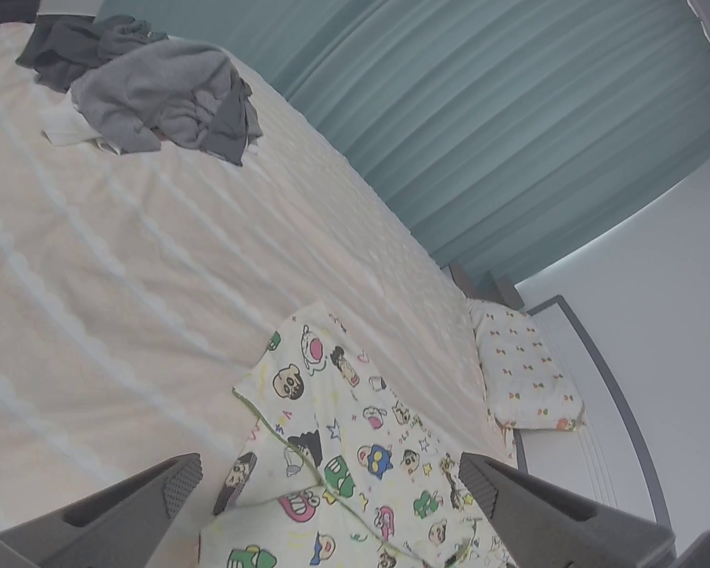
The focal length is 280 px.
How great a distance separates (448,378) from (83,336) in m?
0.733

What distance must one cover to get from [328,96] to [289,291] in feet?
4.268

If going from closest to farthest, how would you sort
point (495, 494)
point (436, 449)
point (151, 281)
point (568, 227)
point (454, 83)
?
point (495, 494) → point (151, 281) → point (436, 449) → point (454, 83) → point (568, 227)

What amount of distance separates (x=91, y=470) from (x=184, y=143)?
483 millimetres

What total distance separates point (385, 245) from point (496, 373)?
1.973 ft

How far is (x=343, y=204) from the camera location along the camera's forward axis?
0.793 meters

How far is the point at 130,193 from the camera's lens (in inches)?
10.69

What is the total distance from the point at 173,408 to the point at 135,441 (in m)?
0.044

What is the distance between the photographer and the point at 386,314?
1.959ft

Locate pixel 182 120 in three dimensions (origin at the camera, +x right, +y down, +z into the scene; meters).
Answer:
(-0.276, -0.283, 0.377)

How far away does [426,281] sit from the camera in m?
0.991

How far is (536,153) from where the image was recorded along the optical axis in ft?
4.120

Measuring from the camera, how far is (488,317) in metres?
1.154

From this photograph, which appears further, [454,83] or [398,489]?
[454,83]

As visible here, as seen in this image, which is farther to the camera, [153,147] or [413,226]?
[413,226]

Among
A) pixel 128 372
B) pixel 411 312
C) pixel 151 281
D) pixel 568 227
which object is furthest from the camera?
pixel 568 227

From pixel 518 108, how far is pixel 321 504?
1678 millimetres

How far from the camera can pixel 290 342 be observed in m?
0.332

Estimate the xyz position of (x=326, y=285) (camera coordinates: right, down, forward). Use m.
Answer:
(-0.049, 0.003, 0.478)

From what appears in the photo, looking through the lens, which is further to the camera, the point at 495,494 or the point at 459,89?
the point at 459,89

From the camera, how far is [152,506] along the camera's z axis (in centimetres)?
4.8

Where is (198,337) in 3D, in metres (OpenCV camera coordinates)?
(-0.158, 0.051, 0.249)

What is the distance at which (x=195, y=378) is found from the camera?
22.1 cm
